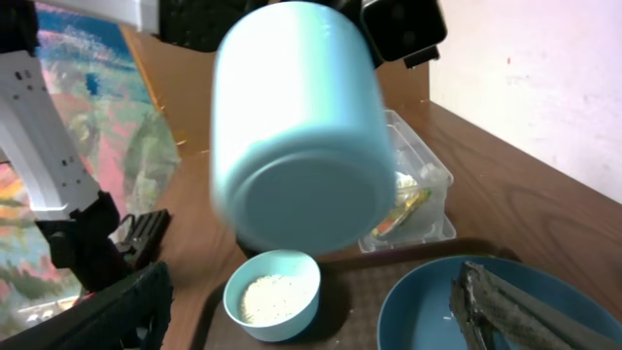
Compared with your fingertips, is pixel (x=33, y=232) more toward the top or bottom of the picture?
Pixel (x=33, y=232) is nearer the top of the picture than the fingertips.
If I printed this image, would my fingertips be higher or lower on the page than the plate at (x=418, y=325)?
The fingertips are higher in the image.
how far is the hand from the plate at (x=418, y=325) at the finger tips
My estimate: 30.0 cm.
